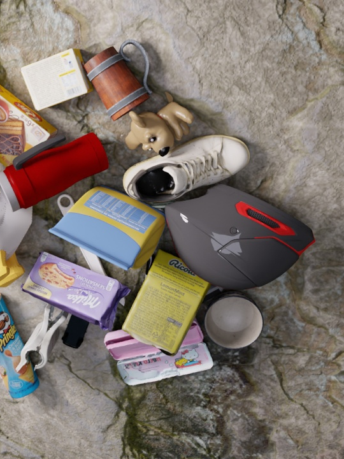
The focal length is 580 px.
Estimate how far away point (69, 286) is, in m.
1.145
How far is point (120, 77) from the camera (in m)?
1.020
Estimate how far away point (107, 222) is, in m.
1.015
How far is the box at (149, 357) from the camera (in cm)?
122.8
